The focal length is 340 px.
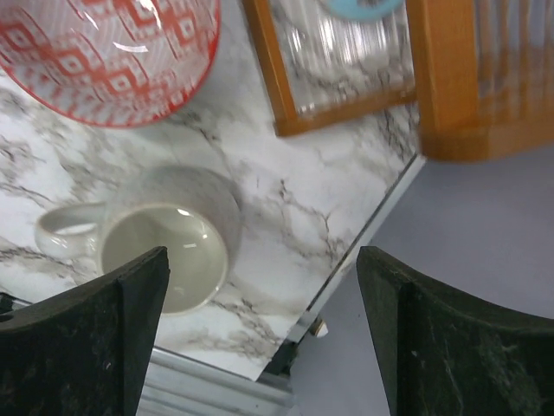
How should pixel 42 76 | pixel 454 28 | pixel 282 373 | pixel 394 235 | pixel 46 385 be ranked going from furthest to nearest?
1. pixel 282 373
2. pixel 394 235
3. pixel 42 76
4. pixel 454 28
5. pixel 46 385

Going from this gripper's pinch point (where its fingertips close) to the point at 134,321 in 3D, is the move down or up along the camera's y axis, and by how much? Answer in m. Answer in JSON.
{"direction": "down", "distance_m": 0.018}

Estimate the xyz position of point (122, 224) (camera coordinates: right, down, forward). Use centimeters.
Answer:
(-9.1, 0.8, 19.7)

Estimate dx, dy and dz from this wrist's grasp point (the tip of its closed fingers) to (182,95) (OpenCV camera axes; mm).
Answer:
(-47, -81, 40)

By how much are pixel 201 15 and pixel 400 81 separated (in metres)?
0.161

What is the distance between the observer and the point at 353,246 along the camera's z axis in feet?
1.054

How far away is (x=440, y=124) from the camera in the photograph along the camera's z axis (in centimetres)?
12.0

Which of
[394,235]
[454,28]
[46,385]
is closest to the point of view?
[46,385]

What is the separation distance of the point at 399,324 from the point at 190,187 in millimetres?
151

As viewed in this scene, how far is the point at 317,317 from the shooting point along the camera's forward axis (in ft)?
1.147

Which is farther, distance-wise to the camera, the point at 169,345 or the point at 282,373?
the point at 282,373

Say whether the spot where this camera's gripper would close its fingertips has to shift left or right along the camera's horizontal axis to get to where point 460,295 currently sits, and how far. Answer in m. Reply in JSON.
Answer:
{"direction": "right", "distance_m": 0.055}

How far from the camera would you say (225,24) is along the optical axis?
239mm

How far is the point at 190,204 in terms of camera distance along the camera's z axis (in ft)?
0.651

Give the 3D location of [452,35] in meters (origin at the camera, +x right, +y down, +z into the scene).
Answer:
(0.057, -0.057, 0.111)

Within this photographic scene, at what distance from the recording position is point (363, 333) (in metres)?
0.311

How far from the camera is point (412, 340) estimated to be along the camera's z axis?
9.2 cm

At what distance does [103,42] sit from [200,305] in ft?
0.578

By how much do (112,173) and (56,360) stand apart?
22.0 cm

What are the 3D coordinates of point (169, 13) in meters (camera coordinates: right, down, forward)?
(-0.067, -0.120, 0.206)

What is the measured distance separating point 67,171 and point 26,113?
0.047 m

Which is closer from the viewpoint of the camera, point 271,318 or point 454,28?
point 454,28

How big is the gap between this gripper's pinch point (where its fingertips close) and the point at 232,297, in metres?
0.186

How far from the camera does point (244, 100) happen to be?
260 millimetres

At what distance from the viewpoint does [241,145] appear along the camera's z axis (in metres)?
0.272

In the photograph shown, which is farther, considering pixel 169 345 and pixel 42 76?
pixel 169 345

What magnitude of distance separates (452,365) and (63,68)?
9.36 inches
